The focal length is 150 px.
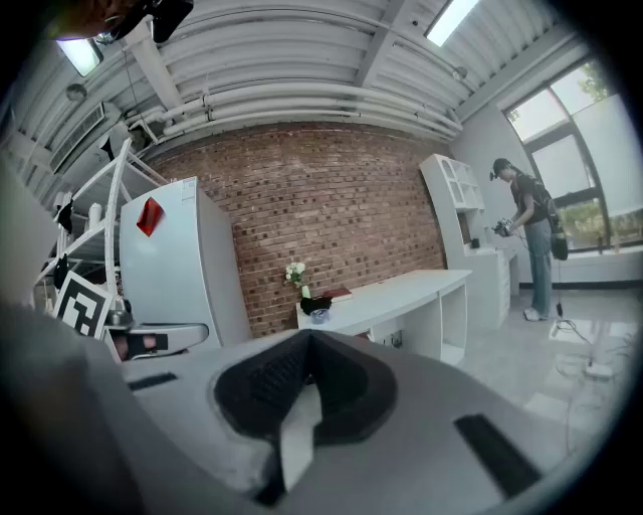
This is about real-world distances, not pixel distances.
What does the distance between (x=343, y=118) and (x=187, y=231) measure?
1.910 meters

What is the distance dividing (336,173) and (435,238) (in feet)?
4.419

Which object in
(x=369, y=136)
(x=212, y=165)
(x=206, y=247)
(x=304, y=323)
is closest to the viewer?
(x=206, y=247)

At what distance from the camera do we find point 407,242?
1411 mm

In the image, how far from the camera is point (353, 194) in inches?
52.33

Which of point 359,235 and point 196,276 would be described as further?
point 359,235

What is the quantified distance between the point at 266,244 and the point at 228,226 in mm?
317

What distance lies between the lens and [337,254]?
126.2 cm

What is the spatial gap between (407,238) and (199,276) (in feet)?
5.531

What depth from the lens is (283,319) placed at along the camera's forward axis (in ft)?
3.762

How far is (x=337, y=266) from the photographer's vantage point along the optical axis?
125.5 centimetres

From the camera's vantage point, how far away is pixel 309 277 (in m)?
1.209

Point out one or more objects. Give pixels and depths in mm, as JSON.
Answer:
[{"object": "desk", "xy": [401, 292], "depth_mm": 856}]

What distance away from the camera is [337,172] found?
4.319 feet

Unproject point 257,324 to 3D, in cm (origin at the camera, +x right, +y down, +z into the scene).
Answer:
(-46.2, 53.2, 110.7)

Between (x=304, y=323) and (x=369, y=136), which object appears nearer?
(x=304, y=323)

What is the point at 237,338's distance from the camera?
2.432 feet

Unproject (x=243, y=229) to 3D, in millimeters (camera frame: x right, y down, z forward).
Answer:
(-576, -220, 1136)
